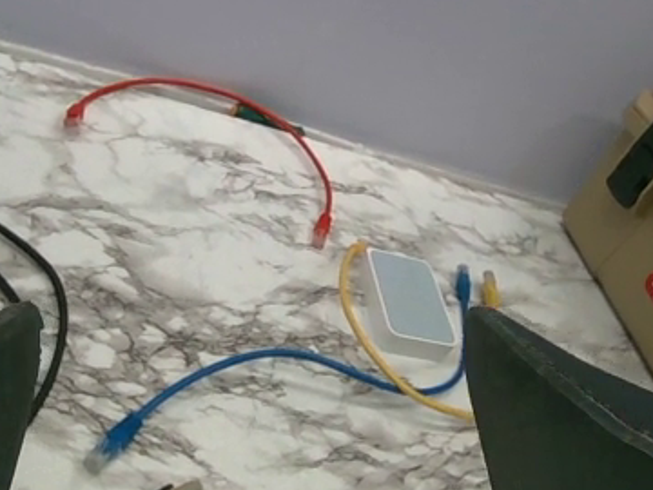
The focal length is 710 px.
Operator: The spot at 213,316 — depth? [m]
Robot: 0.547 m
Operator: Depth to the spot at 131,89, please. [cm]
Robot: 72.1 cm
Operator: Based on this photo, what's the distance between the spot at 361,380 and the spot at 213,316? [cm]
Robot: 12.3 cm
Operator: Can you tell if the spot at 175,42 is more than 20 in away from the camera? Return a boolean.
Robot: true
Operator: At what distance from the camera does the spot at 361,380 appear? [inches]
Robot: 20.8 in
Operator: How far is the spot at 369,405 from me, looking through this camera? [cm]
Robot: 55.3 cm
